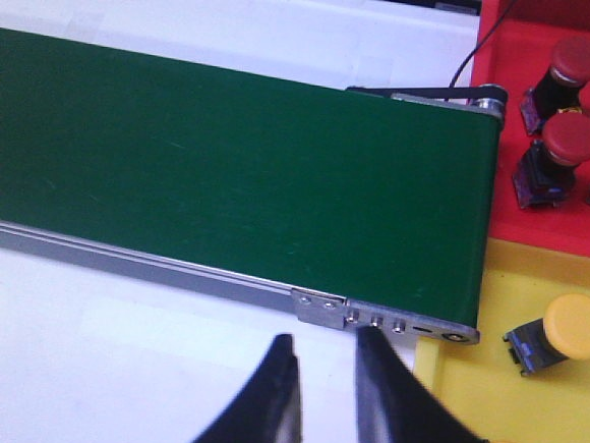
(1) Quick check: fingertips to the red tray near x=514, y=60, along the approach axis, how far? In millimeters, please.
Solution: approx. 380 millimeters
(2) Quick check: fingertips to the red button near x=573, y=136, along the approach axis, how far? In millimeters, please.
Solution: approx. 231 millimeters
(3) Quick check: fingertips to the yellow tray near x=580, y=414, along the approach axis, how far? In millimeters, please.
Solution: approx. 172 millimeters
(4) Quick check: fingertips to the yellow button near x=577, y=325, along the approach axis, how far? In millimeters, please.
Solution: approx. 146 millimeters
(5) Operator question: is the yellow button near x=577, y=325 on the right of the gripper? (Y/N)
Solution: Y
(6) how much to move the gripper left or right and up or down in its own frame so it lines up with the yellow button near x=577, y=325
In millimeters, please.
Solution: right by 137 millimeters, down by 75 millimeters
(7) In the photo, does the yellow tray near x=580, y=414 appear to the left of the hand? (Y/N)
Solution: N
